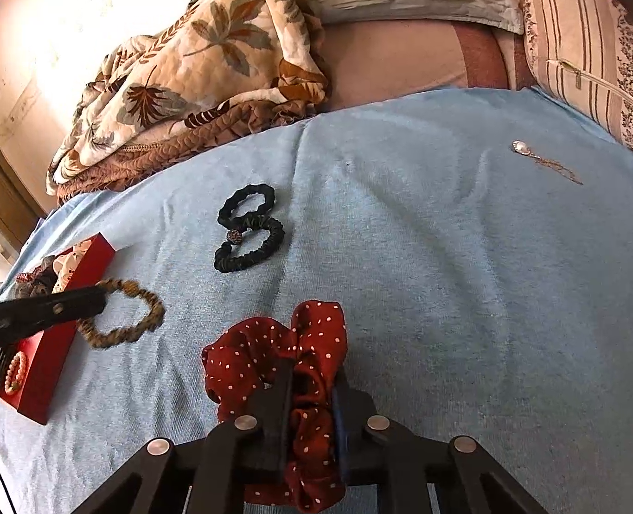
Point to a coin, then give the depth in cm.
The camera can't see the coin from here.
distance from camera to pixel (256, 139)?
40.7 cm
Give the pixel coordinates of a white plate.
I can't answer that: there isn't a white plate in the photo.
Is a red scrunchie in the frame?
Yes
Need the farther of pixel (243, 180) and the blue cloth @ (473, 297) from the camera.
Pixel (243, 180)
